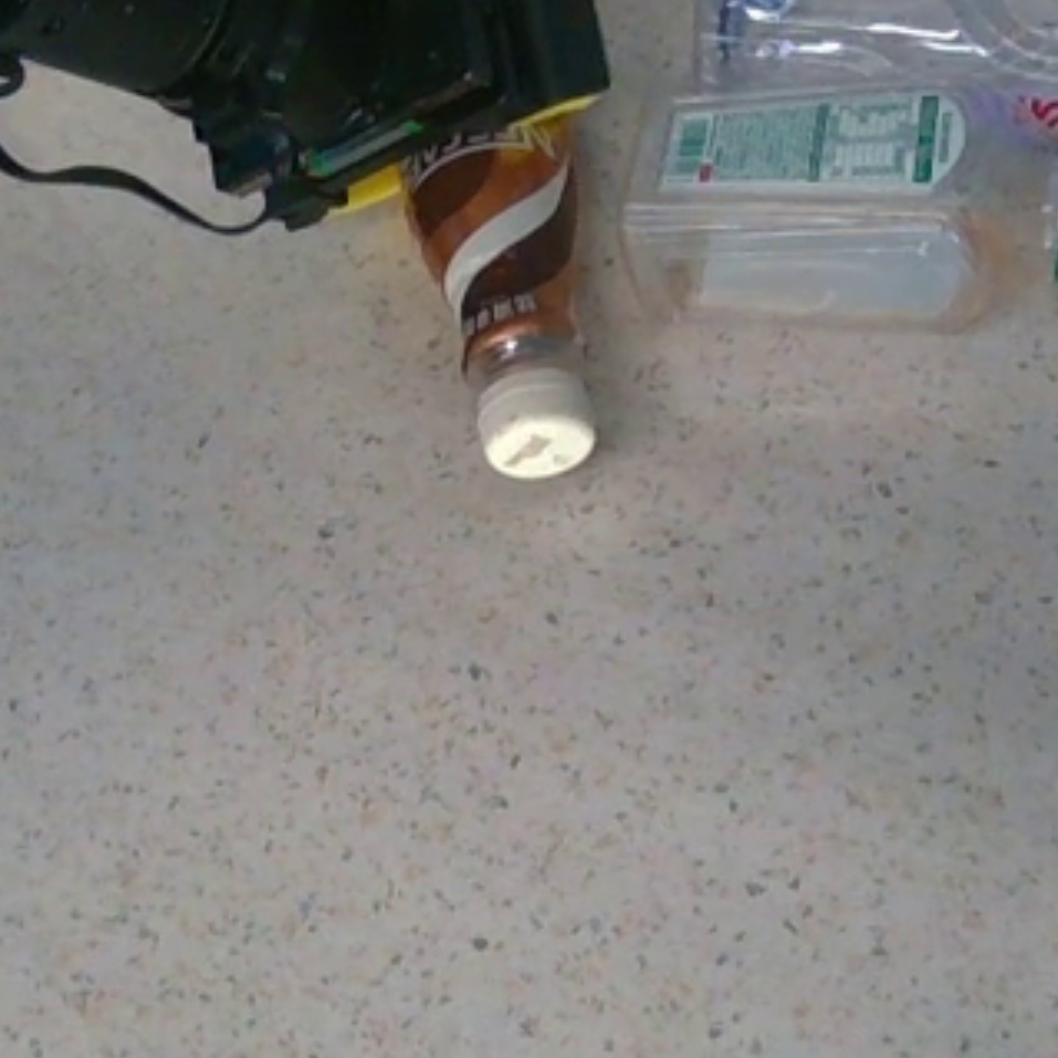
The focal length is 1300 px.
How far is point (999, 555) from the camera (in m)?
0.335
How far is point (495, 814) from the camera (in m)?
0.346
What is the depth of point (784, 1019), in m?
0.300
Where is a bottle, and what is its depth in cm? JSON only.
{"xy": [505, 263], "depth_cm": 37.4}
